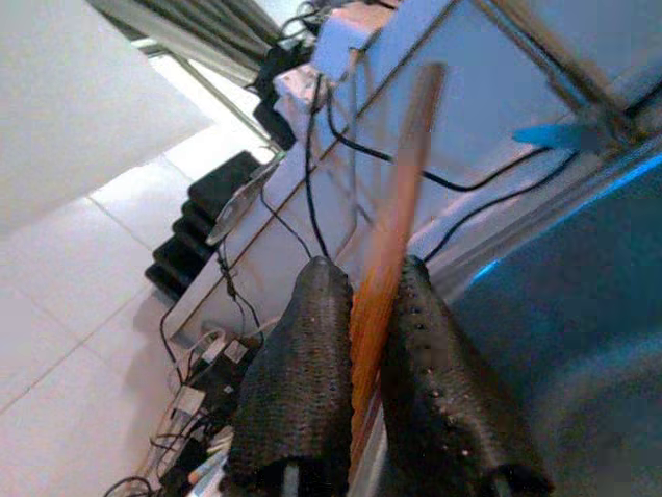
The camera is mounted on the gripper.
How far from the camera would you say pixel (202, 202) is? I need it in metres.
Roughly 0.725 metres from the viewpoint.
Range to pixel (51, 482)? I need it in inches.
It's roughly 28.5 inches from the lens.
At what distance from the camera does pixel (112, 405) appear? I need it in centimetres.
I'd say 83.0 centimetres.
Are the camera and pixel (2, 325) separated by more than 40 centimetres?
Yep
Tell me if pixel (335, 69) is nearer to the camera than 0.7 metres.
Yep
